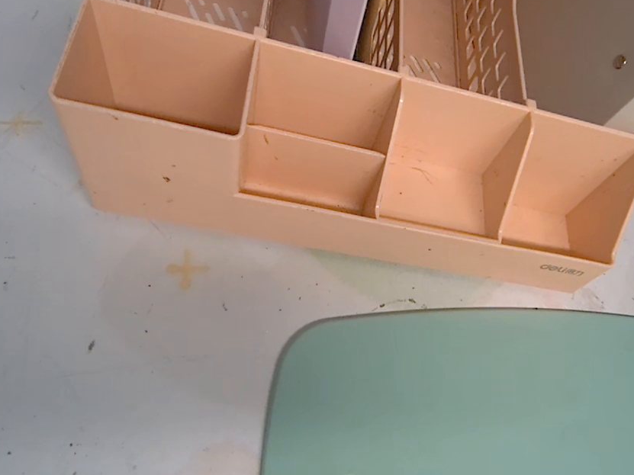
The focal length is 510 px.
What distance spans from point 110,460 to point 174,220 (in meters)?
0.126

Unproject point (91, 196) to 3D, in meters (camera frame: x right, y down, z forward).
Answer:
(-0.125, -0.021, 0.309)

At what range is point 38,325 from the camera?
0.293m

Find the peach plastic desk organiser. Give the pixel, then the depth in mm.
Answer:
(349, 164), 299 mm

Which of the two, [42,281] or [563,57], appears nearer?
[42,281]

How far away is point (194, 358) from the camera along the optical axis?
0.296 meters

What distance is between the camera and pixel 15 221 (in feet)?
1.039

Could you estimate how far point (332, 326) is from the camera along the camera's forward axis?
31.4 centimetres

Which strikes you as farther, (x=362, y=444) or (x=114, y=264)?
(x=114, y=264)

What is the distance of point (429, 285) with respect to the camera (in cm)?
33.7

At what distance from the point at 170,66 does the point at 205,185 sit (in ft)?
0.209

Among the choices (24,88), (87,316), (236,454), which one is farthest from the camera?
(24,88)

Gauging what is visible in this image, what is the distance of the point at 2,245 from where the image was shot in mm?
309

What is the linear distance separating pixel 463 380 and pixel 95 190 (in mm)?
239

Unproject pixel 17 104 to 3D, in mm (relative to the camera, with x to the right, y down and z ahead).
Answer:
(-184, -77, 351)

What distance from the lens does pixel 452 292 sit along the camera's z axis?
1.106 feet

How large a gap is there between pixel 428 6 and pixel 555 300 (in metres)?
0.268

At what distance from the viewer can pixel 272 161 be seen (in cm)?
30.6
